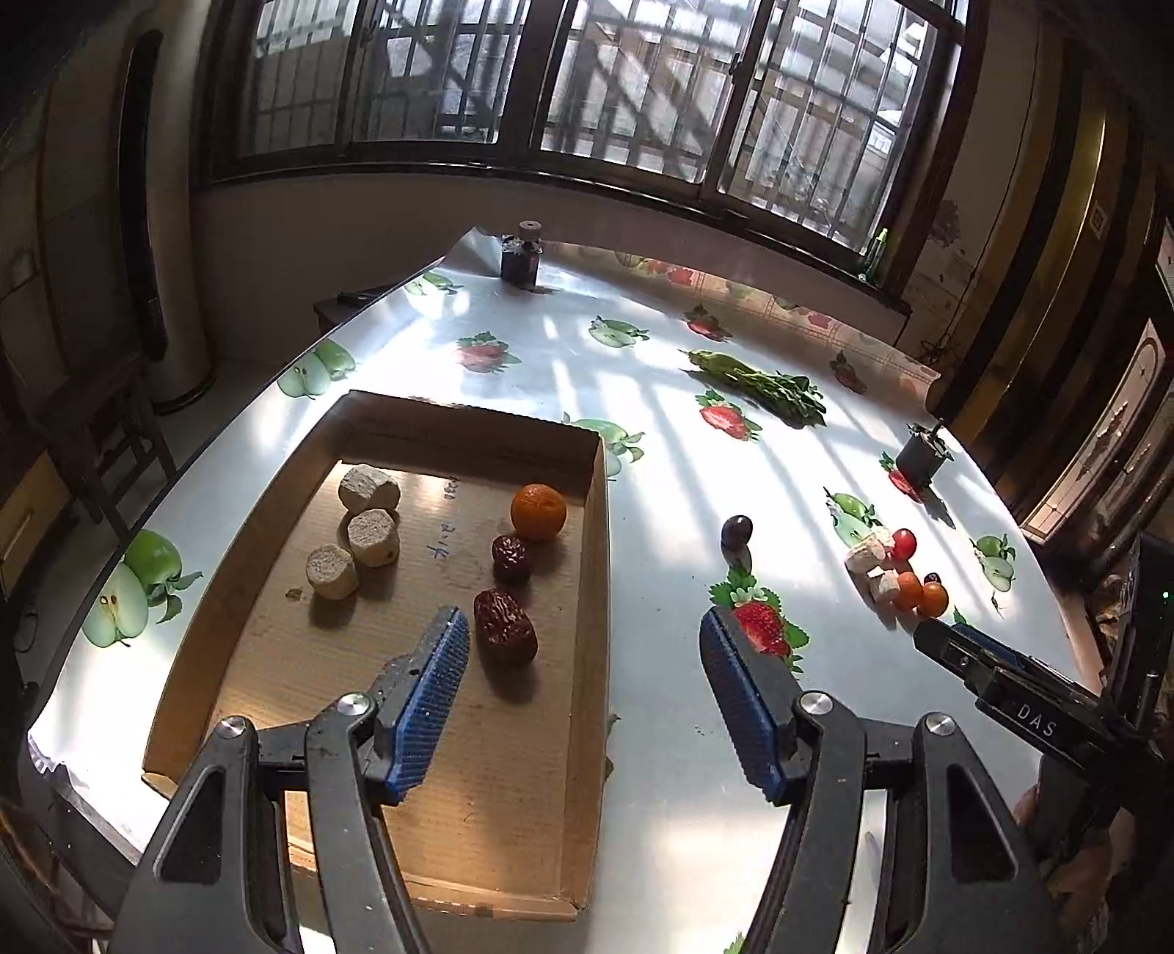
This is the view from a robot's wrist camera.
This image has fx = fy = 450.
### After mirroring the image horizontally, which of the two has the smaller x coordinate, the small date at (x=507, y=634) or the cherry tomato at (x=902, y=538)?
the cherry tomato

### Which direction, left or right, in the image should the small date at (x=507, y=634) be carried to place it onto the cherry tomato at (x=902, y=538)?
right

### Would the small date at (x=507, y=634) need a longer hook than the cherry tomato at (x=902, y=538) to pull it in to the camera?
no

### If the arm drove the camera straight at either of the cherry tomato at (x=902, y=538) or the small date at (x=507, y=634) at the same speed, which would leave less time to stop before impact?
the small date

